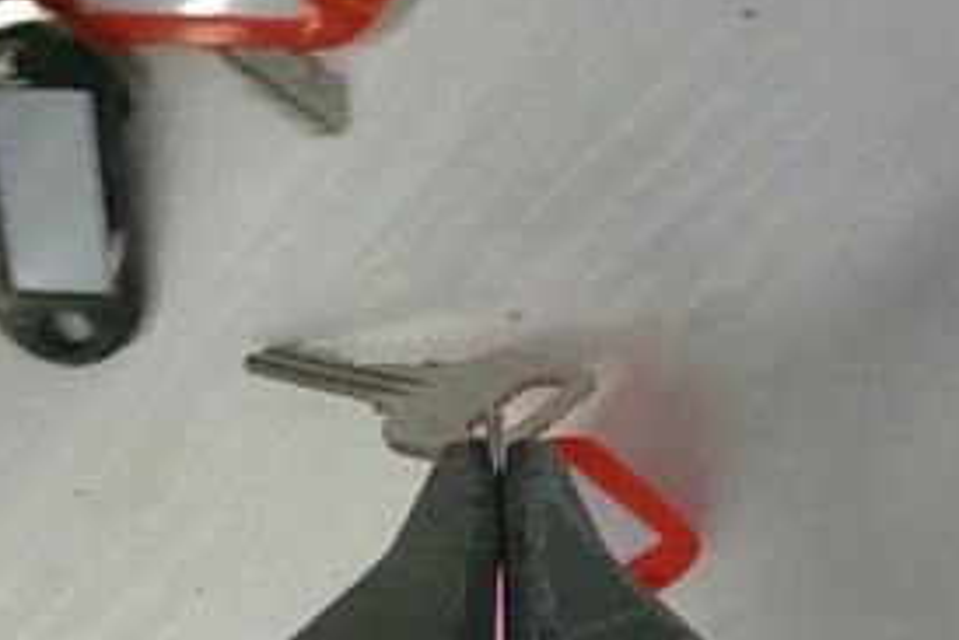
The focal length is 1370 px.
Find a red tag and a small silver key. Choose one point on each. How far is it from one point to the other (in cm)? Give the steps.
Red tag: pixel (628, 508), depth ≈ 18.6 cm
Small silver key: pixel (435, 389), depth ≈ 18.8 cm
Gap in the image plane ≈ 3.1 cm
Depth gap = 18.8 − 18.6 = 0.2 cm
Total distance = √(gap in the image plane² + depth gap²) = √(3.1² + 0.2²) = 3.1 cm
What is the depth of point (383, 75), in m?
0.178
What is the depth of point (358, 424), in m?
0.192
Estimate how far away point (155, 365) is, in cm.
19.4
